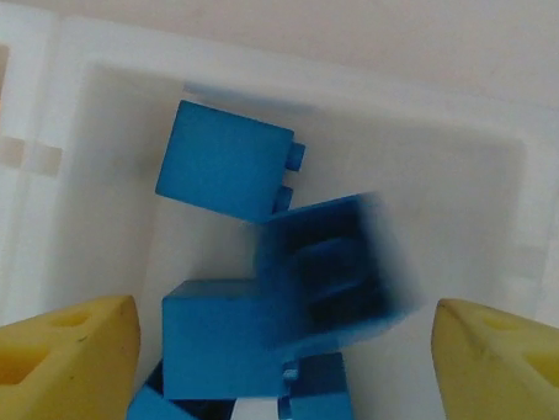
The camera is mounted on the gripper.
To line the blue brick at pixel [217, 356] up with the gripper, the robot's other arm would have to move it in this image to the right.
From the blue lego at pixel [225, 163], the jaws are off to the right as seen in the photo.
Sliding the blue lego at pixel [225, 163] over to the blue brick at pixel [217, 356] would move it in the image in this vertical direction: down.
